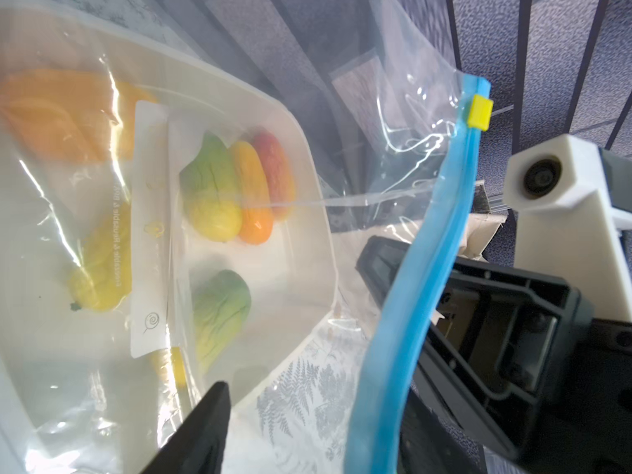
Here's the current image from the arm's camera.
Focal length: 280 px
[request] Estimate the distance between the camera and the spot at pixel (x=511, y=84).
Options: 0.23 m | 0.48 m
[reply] 0.48 m
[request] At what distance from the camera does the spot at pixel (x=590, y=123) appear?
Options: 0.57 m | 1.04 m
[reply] 0.57 m
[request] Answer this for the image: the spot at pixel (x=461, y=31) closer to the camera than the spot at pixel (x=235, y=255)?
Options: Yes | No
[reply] No
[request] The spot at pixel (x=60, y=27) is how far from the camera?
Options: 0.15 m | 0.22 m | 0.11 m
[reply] 0.15 m
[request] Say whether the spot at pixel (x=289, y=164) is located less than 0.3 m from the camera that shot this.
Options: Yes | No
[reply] No
